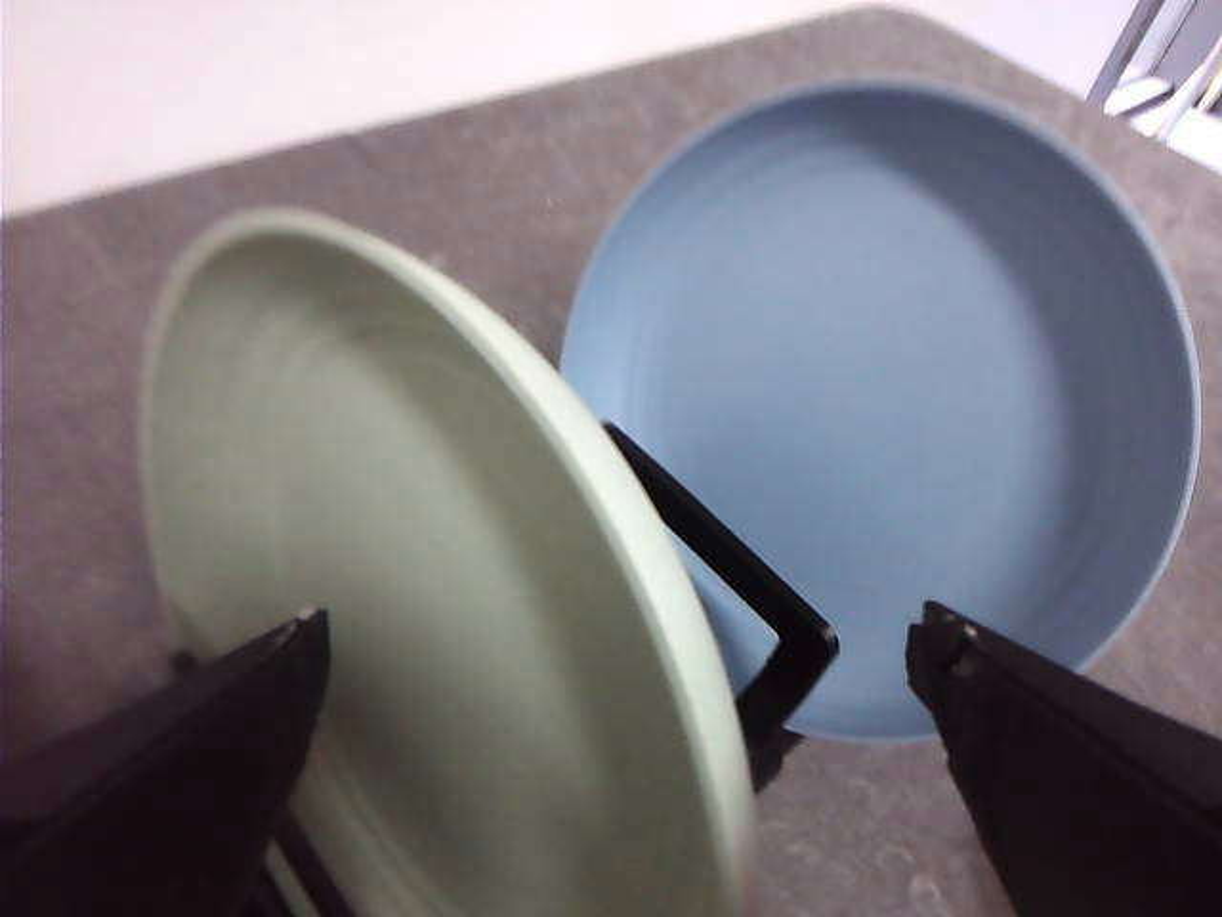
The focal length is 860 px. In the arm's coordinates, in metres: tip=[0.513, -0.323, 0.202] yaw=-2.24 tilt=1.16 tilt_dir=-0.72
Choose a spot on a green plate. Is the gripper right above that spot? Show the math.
Green plate: pixel (382, 572)
Spot straight below the gripper: (589, 803)
Offset right in the picture ≈ -0.052 m
Offset up in the picture ≈ 0.057 m
Picture right, in the arm's axes = (cos(yaw), sin(yaw)) = (cos(-2.24), sin(-2.24)) = (-0.620, -0.784)
Picture up, in the arm's axes = (-sin(yaw), cos(yaw)) = (0.784, -0.620)
Move = offset right * picture right + offset up * picture up = -0.052 * (-0.620, -0.784) + 0.057 * (0.784, -0.620) = (0.077, 0.005) m
Target = tip + move = (0.513, -0.323) + (0.077, 0.005) = (0.590, -0.318) m
Distance to move = sqrt(0.077^2 + 0.005^2) = 0.077 m
Lined up (within 0.02 m)? 0.077 >= 0.02, so no
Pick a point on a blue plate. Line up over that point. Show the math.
Blue plate: pixel (900, 383)
Spot straight below the gripper: (589, 803)
Offset right in the picture ≈ 0.094 m
Offset up in the picture ≈ 0.138 m
Picture right, in the arm's axes = (cos(yaw), sin(yaw)) = (cos(-2.24), sin(-2.24)) = (-0.620, -0.784)
Picture up, in the arm's axes = (-sin(yaw), cos(yaw)) = (0.784, -0.620)
Move = offset right * picture right + offset up * picture up = 0.094 * (-0.620, -0.784) + 0.138 * (0.784, -0.620) = (0.050, -0.159) m
Target = tip + move = (0.513, -0.323) + (0.050, -0.159) = (0.563, -0.482) m
Distance to move = sqrt(0.050^2 + (-0.159)^2) = 0.167 m
Lined up to begin with (within 0.02 m)? 0.167 >= 0.02, so no
